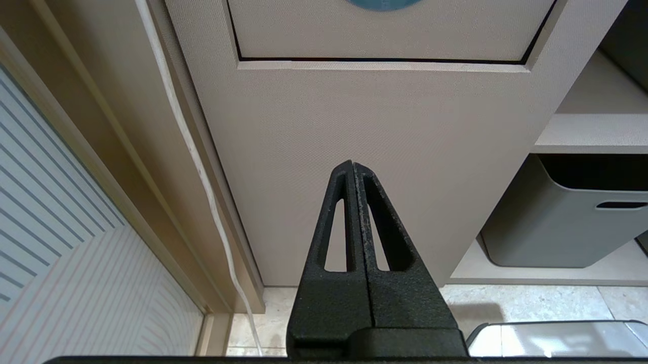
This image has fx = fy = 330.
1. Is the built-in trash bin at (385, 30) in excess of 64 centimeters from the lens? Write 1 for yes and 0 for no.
0
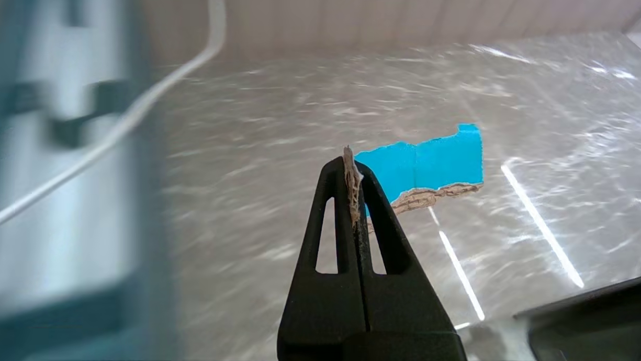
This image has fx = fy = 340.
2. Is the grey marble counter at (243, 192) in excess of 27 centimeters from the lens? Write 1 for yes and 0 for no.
1
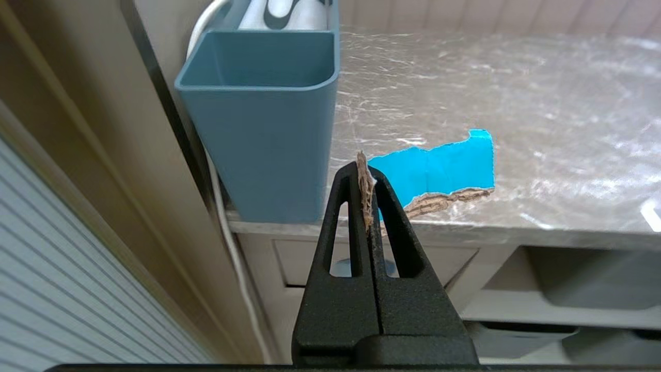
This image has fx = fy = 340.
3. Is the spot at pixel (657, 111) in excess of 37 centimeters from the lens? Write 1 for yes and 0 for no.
1
